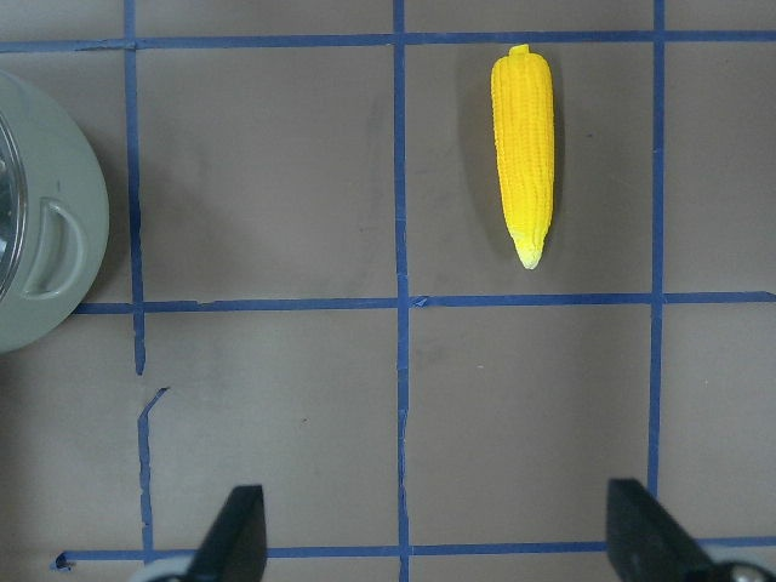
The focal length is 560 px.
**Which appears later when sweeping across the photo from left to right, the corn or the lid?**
the corn

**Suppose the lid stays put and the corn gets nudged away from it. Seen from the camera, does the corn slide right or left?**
right

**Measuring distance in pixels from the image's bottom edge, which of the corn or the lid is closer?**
the lid

